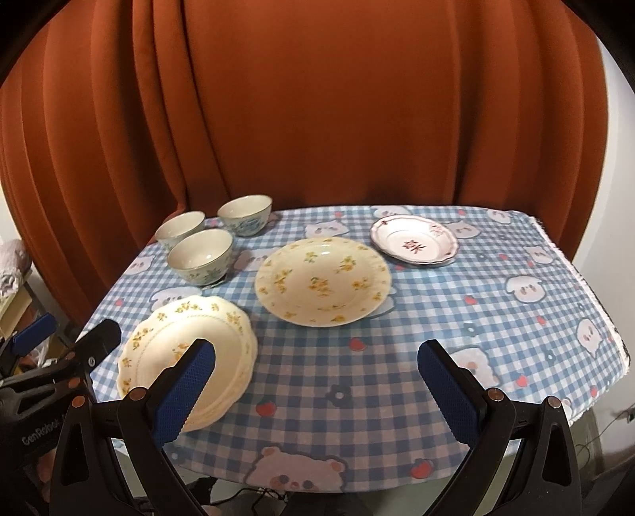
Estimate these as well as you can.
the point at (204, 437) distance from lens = 214 mm
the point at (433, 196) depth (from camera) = 584 mm
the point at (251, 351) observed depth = 269 mm
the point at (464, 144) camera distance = 492 mm
